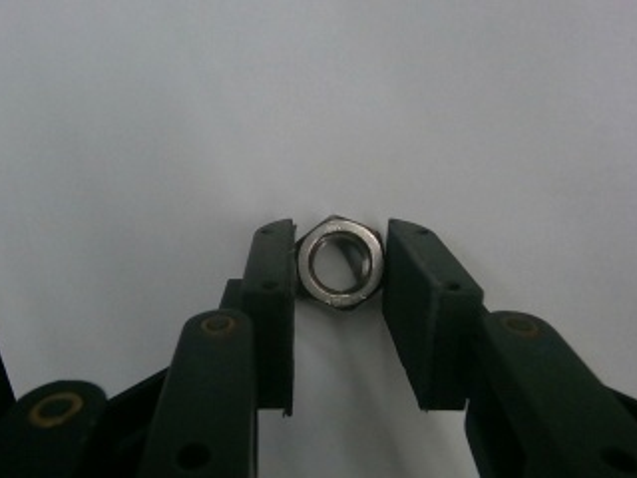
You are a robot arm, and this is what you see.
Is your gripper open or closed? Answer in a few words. Partly open, around a nut
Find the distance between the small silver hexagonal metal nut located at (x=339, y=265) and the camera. 9.8 cm
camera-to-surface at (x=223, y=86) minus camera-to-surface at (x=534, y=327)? 4.7 cm
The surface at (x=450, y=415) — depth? 10.7 cm
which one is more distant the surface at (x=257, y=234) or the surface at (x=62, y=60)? The surface at (x=62, y=60)
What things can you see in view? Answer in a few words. A metal nut, black gripper fingers, a white surface
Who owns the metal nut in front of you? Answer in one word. Unknown
